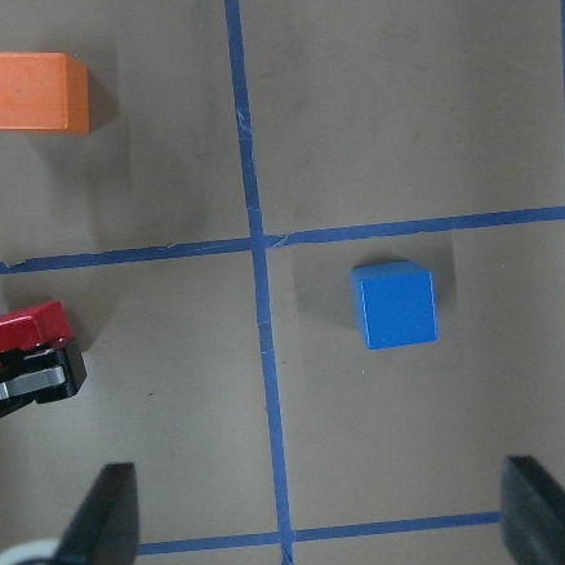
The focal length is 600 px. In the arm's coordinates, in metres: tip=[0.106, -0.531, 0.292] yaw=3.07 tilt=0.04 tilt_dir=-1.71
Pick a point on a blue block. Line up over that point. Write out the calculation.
Blue block: at (395, 315)
Where the gripper would land: (287, 304)
Gap right in the picture ≈ 0.071 m
Gap up in the picture ≈ -0.002 m
Picture right, in the arm's axes = (cos(yaw), sin(yaw)) = (cos(3.07), sin(3.07)) = (-0.997, 0.072)
Picture up, in the arm's axes = (-sin(yaw), cos(yaw)) = (-0.072, -0.997)
Move = gap right × picture right + gap up × picture up = 0.071 × (-0.997, 0.072) + (-0.002) × (-0.072, -0.997) = (-0.071, 0.007) m
Goal = tip + move = (0.106, -0.531) + (-0.071, 0.007) = (0.035, -0.524) m
Length of the move = √((-0.071)² + 0.007²) = 0.071 m
Lined up to begin with (within 0.02 m)? 0.071 ≥ 0.02, so no
